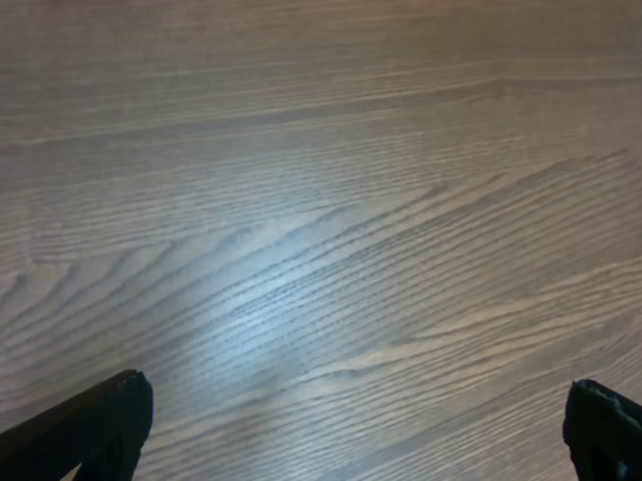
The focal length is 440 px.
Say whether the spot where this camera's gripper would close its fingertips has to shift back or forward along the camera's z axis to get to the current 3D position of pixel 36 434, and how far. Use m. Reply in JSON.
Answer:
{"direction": "back", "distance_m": 0.026}

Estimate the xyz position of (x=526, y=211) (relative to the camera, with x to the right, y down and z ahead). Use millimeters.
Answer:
(205, -29, 417)

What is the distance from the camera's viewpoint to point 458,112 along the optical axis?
0.424 metres

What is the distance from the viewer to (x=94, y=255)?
311mm

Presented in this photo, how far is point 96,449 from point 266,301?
0.823ft

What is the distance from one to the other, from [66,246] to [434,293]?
10.98 inches

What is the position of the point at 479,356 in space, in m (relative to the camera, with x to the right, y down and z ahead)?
(0.138, 0.101, 0.367)

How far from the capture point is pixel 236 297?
0.328 metres

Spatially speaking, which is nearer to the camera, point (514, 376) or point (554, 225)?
point (514, 376)

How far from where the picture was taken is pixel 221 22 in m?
0.379

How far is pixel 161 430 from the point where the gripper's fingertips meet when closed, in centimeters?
24.7

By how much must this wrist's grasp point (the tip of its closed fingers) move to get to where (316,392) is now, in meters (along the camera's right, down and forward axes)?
(-0.011, 0.079, 0.230)

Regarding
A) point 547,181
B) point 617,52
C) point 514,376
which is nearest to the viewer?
point 514,376

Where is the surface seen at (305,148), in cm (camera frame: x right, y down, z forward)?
(-1.2, -7.8, 37.1)

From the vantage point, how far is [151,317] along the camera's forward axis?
311mm

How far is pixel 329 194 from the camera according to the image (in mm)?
367

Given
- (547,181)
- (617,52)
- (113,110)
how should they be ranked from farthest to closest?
(617,52), (547,181), (113,110)

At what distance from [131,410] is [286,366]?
240mm

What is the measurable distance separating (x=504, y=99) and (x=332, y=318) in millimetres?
300

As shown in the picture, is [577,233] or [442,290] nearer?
[442,290]

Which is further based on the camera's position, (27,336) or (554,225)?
(554,225)

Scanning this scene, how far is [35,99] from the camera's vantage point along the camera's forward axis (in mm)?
326

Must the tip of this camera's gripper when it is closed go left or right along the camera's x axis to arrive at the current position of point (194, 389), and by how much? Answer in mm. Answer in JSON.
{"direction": "left", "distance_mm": 94}

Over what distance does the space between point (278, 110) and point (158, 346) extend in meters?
0.209

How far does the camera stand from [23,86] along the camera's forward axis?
32.6 cm

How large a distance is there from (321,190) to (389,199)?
62mm

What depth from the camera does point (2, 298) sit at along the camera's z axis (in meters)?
0.292
